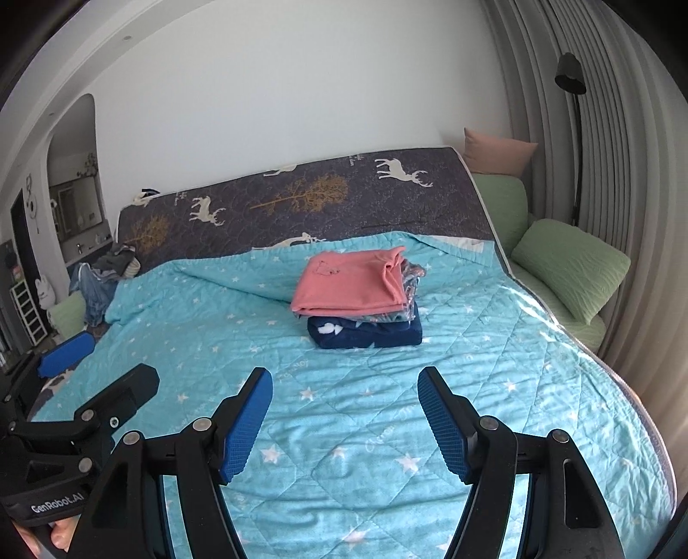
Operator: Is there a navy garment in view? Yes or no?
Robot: yes
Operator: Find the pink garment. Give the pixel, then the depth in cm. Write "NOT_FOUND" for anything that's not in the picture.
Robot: column 351, row 284, 43.5 centimeters
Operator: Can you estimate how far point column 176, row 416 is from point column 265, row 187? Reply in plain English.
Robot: Looks like 109.1 centimeters.
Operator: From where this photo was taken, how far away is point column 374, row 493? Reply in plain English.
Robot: It's 22.8 centimeters away.
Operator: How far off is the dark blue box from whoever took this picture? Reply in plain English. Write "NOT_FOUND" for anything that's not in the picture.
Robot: NOT_FOUND
